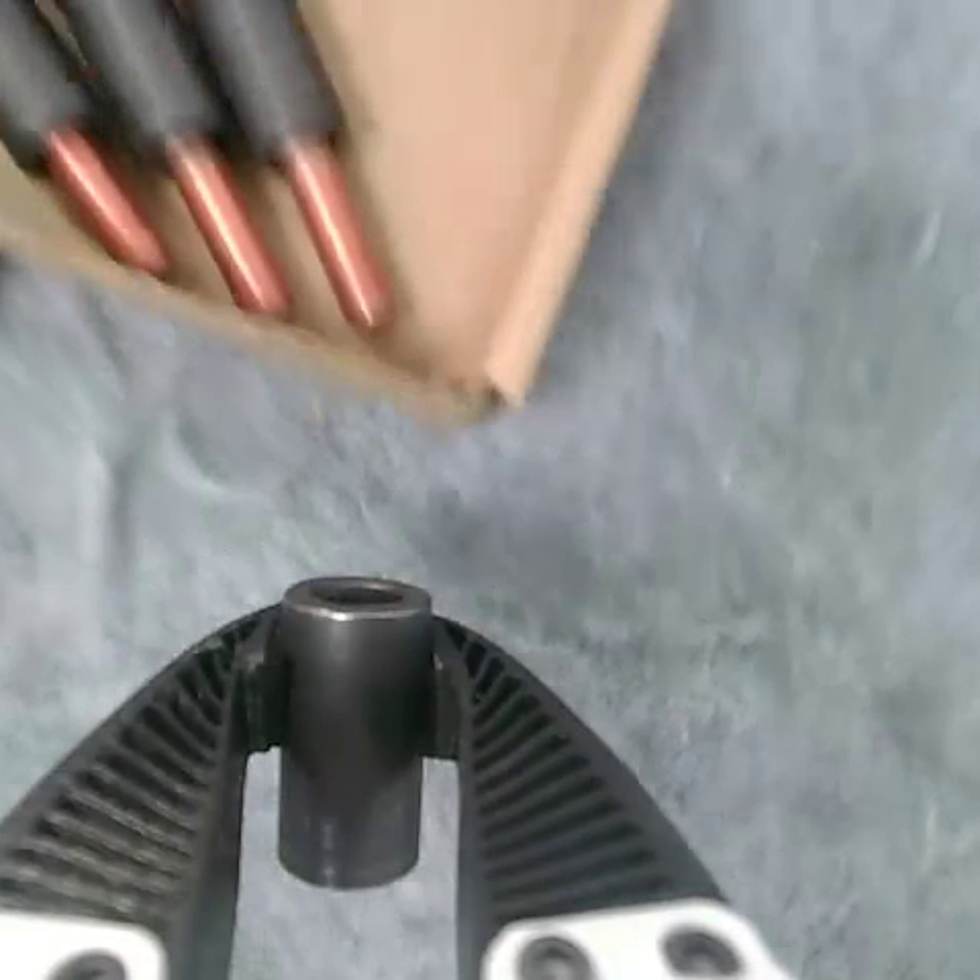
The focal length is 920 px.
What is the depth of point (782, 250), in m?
0.167
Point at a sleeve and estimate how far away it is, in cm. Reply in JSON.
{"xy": [356, 762], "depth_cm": 10.9}
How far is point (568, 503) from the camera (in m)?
0.159
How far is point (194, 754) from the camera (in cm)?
9.5
